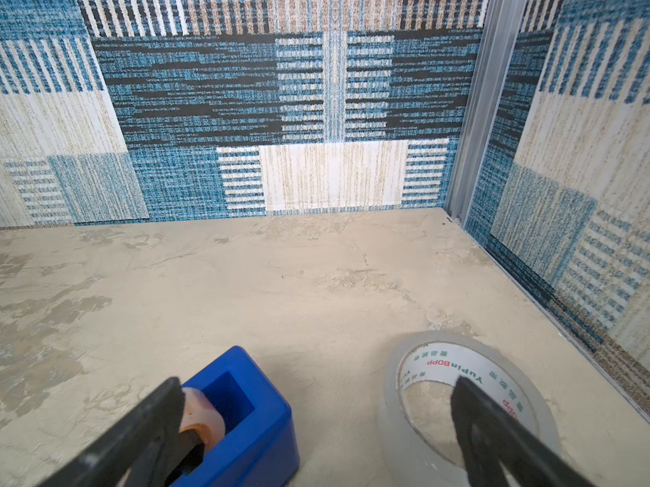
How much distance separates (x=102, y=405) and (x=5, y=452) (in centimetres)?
5.7

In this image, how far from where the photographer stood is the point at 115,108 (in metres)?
0.408

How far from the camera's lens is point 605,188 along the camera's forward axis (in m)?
0.278

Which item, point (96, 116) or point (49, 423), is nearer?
point (49, 423)

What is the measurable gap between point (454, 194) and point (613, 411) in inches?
14.01

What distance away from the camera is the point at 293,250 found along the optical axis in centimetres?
39.0

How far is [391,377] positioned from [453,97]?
17.08 inches

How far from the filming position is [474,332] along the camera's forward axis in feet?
0.905

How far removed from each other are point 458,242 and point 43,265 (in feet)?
1.919

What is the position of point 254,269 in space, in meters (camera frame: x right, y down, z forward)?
(-0.093, 0.031, 0.355)

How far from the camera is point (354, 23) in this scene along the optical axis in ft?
1.281

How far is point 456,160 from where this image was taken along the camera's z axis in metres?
0.490

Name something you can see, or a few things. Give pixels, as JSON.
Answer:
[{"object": "clear tape roll", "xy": [406, 433]}]

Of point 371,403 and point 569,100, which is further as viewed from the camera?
point 569,100

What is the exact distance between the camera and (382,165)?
1.600 feet

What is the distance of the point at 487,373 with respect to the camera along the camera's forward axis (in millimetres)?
203

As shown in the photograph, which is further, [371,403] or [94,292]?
[94,292]

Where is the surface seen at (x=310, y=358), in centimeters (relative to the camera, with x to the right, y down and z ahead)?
(-1.3, 9.8, 25.1)
